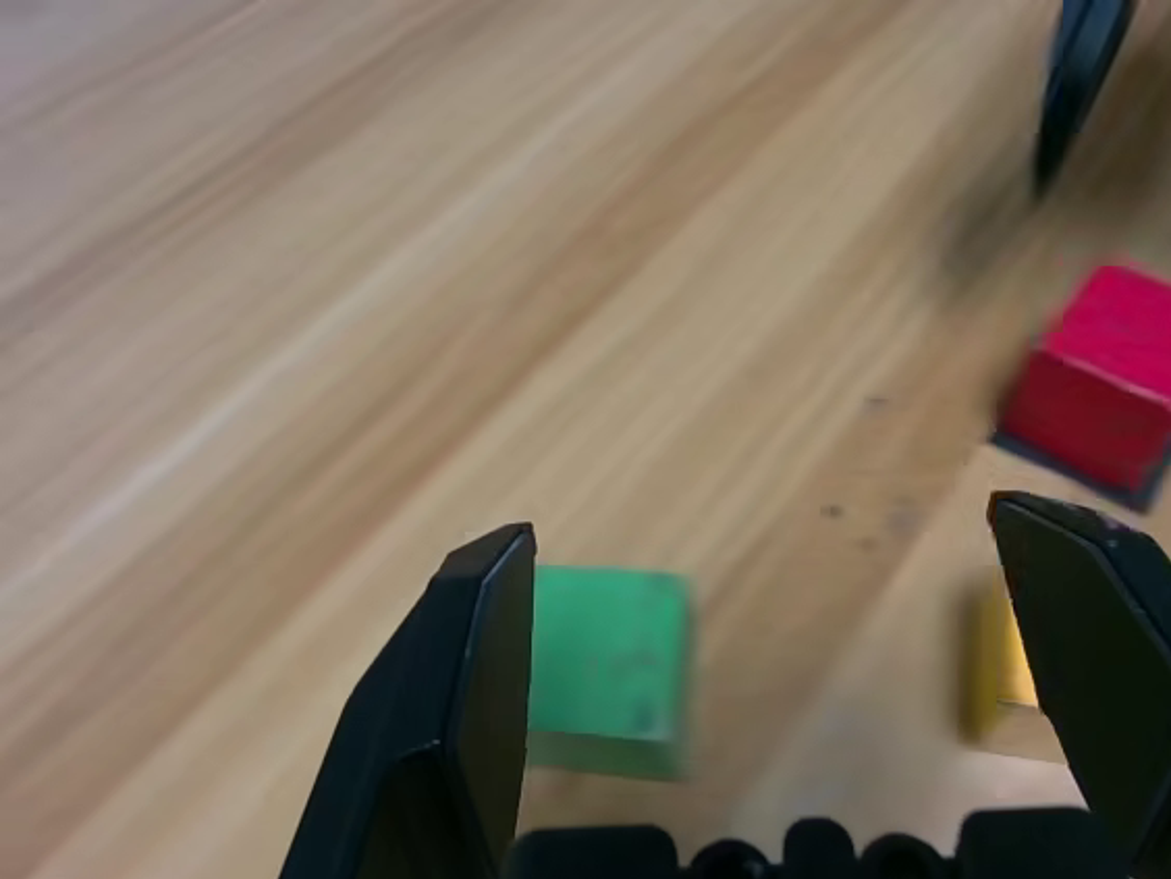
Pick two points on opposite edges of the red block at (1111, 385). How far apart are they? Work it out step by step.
Actual size: about 5.6 cm
Endpoints: (1067, 465), (1168, 286)
Apparent size = sqrt((1168 - 1067)^2 + (465 - 286)^2) = 206 px
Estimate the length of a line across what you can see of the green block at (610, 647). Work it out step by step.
Actual size: about 4.9 cm
Endpoints: (604, 771), (614, 570)
Apparent size = sqrt((614 - 604)^2 + (771 - 570)^2) = 201 px
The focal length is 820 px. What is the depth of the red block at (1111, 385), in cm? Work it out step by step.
Distance from the camera = focal length * actual size / apparent size = 820 * 5.6 / 206 = 22.3 cm
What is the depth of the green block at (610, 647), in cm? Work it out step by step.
Distance from the camera = focal length * actual size / apparent size = 820 * 4.9 / 201 = 20.0 cm
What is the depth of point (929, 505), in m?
0.245
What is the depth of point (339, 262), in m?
0.327
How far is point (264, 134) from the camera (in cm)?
37.4
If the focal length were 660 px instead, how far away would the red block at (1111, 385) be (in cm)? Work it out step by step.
Distance from the camera = focal length * actual size / apparent size = 660 * 5.6 / 206 = 17.9 cm
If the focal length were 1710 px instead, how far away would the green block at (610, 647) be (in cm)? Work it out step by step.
Distance from the camera = focal length * actual size / apparent size = 1710 * 4.9 / 201 = 41.7 cm
